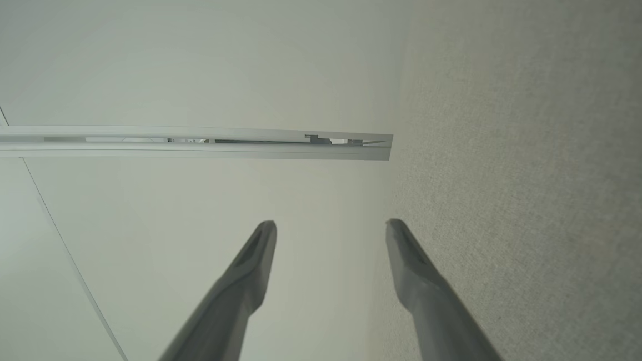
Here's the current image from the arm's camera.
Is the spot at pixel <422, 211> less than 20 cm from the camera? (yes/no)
No
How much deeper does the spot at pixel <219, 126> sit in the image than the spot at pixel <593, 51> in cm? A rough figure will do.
59 cm
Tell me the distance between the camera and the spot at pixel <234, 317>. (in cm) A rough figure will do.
7 cm
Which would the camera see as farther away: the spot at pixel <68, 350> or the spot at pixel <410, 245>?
The spot at pixel <68, 350>
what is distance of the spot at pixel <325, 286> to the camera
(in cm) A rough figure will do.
91 cm
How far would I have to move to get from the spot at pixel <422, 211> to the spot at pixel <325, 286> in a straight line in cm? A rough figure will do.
70 cm
